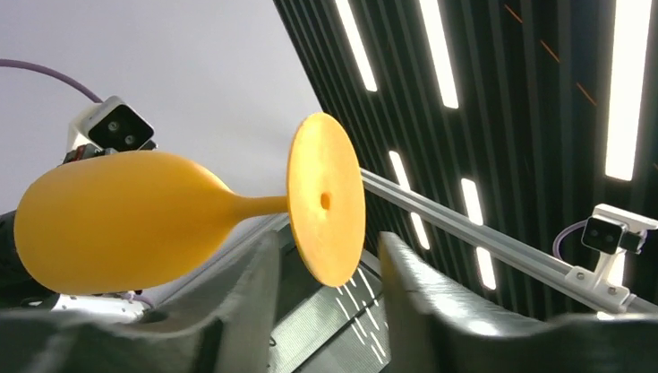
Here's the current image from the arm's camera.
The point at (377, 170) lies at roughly 355 cm from the camera.
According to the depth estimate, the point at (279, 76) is 84 cm from the camera.
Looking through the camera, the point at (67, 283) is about 20 cm away.
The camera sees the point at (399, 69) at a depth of 247 cm.
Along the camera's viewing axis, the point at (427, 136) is 264 cm out.
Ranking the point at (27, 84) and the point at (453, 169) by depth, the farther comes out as the point at (453, 169).
